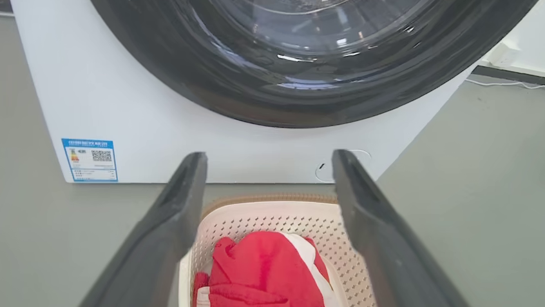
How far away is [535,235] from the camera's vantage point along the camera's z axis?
75.7 centimetres

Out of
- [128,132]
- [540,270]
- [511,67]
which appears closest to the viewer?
[128,132]

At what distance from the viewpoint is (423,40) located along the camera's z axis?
37.3cm

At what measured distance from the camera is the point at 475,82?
112.2 centimetres

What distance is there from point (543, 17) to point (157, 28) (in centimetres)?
126.4

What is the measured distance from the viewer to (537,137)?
100.5 centimetres

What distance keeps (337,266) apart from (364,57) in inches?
13.67

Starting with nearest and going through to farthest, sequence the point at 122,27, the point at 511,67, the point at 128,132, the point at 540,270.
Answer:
the point at 122,27, the point at 128,132, the point at 540,270, the point at 511,67

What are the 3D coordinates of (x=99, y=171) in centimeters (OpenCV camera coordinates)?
(-28.2, 2.9, 51.5)

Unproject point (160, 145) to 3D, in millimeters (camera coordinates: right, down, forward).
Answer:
(-175, -13, 490)

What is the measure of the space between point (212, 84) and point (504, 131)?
1.012m

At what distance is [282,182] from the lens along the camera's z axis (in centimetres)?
63.9

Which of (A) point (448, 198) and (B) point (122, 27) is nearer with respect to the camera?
(B) point (122, 27)

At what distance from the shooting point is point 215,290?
423 millimetres

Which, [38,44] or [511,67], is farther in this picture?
[511,67]

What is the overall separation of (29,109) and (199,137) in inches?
16.63

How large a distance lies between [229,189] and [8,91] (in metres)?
0.528

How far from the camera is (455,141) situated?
0.906 m

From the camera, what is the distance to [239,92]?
38.4 centimetres

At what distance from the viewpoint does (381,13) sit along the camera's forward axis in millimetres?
370

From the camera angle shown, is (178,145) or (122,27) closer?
(122,27)

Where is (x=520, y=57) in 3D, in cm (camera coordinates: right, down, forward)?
(91.8, -35.0, 110.1)

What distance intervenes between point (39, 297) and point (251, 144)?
365 mm
